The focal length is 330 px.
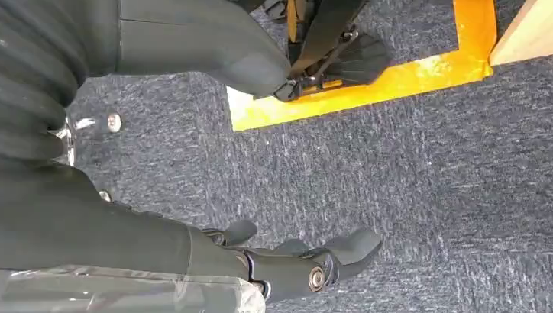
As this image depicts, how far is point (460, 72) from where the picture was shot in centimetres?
56.6

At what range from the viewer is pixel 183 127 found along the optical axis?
2.528 feet

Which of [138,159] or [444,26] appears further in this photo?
[138,159]

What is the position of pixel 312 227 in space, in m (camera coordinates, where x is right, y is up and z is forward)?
(0.073, -0.141, 0.656)

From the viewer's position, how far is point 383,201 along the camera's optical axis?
609 mm

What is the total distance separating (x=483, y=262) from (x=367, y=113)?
333mm

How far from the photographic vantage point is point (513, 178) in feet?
1.764

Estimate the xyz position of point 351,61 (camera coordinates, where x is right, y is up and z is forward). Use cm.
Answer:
(14.1, 17.8, 61.5)

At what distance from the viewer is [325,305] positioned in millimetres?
646

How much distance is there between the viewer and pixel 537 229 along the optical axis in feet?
1.720

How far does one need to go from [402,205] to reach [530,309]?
264mm

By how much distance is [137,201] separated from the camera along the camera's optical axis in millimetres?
813

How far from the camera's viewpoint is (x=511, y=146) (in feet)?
1.770

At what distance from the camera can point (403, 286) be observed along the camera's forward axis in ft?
1.952

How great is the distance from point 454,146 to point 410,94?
0.399ft

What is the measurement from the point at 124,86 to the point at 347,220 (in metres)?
0.625

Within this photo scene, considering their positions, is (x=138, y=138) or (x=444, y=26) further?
(x=138, y=138)

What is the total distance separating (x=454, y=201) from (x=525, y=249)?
0.133 m

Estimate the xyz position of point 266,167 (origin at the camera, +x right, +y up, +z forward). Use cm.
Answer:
(-1.9, -2.3, 69.5)

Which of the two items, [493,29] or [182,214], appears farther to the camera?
[182,214]

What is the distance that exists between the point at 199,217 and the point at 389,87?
0.490 metres
